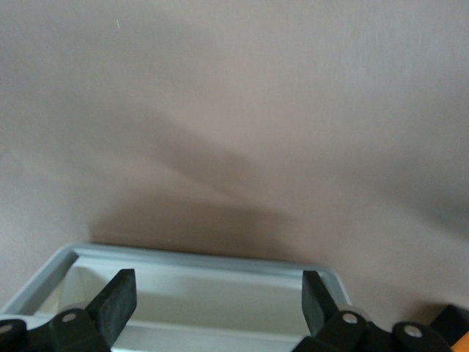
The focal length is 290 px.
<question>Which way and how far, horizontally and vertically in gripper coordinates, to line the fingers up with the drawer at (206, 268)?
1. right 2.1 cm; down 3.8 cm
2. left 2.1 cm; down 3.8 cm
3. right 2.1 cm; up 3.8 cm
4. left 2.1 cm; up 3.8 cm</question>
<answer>2.</answer>
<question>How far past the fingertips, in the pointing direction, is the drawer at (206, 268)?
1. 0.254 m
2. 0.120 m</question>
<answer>2.</answer>
